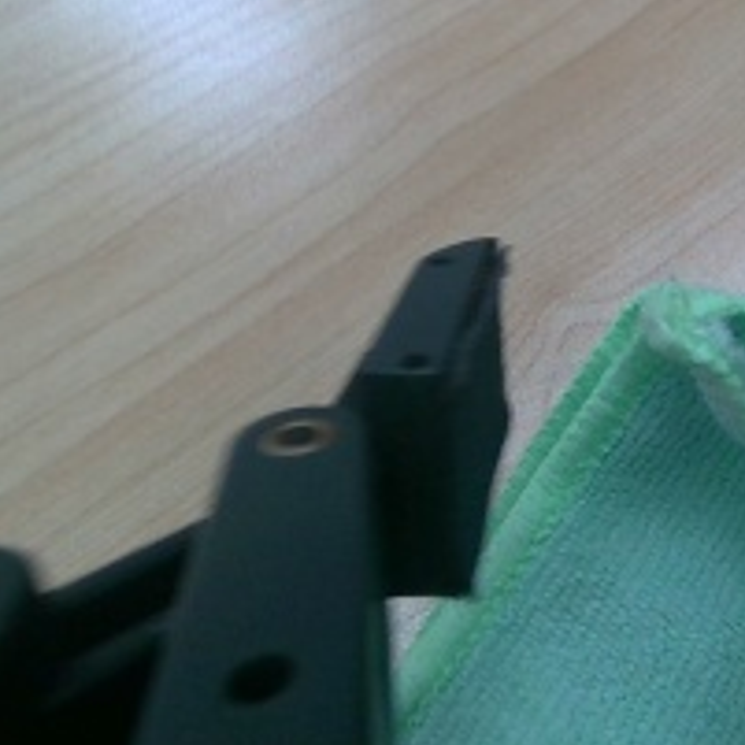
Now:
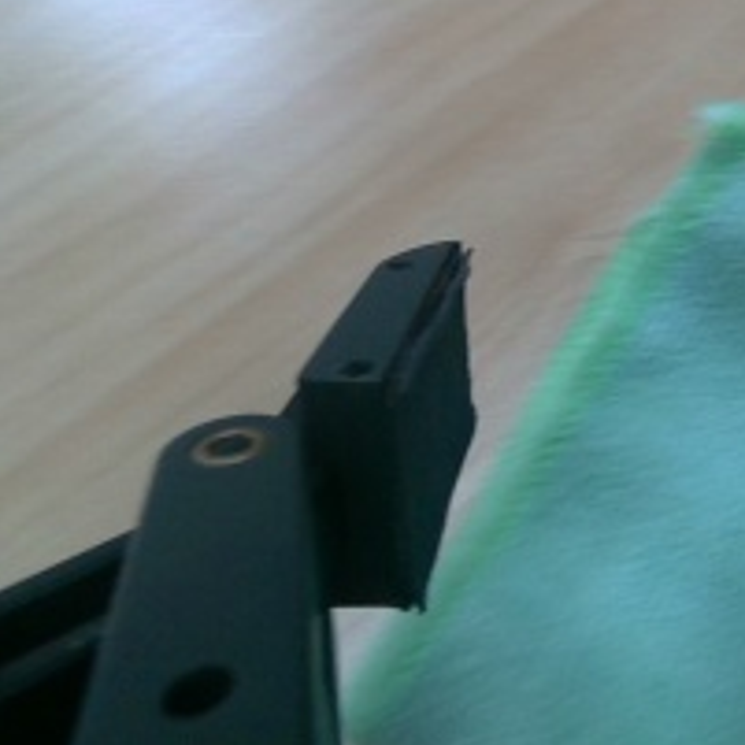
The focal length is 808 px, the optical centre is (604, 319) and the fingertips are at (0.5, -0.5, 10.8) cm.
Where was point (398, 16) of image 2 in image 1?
[393, 46]
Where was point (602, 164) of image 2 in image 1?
[599, 219]
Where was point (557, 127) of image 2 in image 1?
[554, 176]
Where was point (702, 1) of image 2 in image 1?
[716, 40]
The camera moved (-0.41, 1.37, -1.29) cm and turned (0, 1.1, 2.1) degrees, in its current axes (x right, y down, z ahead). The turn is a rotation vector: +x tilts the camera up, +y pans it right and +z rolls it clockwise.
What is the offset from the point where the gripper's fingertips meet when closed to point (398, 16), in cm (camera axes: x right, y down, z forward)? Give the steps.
In image 1: (393, 46)
Lens distortion: small
With the camera's turn undone = (393, 46) rotated by (0, -1.1, -2.1) degrees = (366, 53)
Shift in y = 53 - 16 = 37 px
Pixels from centre = 53 - 319 = -266 px
Depth = (focal length * move down - pixels from centre * move ahead) / shift = (808 * 1.37 - (-266) * (-1.29)) / 37 = (1106.96 - 343.14) / 37 = 763.82 / 37 = 20.6 cm
Right of the camera = (x - centre x) * depth / focal length = (398 - 604) * 20.6 / 808 = -5.3 cm
Down from the camera = (y - centre y) * depth / focal length = (16 - 319) * 20.6 / 808 = -7.7 cm
Offset = (right, down, depth) - fingertips = (-5.3, -7.7, 20.6) - (0.5, -0.5, 10.8) = (-5.8, -7.2, 9.8) cm
If I closed now, would that point be between the fingertips? no
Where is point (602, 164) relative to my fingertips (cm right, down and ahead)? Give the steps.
In image 1: (599, 219)
Lens distortion: small
With the camera's turn undone = (599, 219) rotated by (0, -1.1, -2.1) degrees = (580, 220)
Shift in y = 220 - 164 = 56 px
Pixels from centre = 220 - 319 = -99 px
Depth = (focal length * move down - pixels from centre * move ahead) / shift = (808 * 1.37 - (-99) * (-1.29)) / 56 = (1106.96 - 127.71) / 56 = 979.25 / 56 = 17.5 cm
Right of the camera = (x - centre x) * depth / focal length = (602 - 604) * 17.5 / 808 = 0.0 cm
Down from the camera = (y - centre y) * depth / focal length = (164 - 319) * 17.5 / 808 = -3.4 cm
Offset = (right, down, depth) - fingertips = (0.0, -3.4, 17.5) - (0.5, -0.5, 10.8) = (-0.5, -2.9, 6.7) cm
If I closed now, would that point be between the fingertips? no
